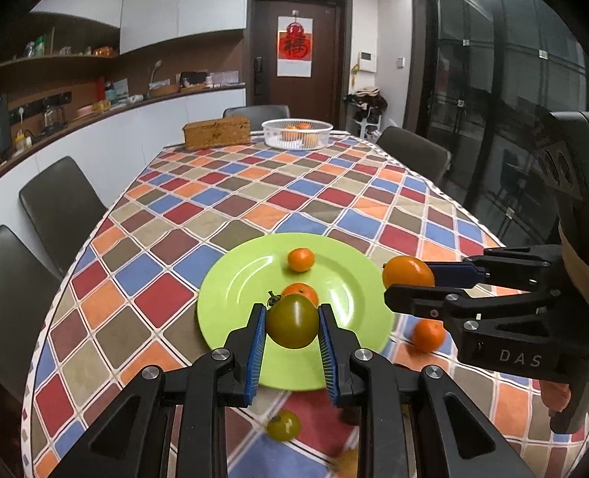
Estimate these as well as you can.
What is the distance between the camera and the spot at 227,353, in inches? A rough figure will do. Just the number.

3

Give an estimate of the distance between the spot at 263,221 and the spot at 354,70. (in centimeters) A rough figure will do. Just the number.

222

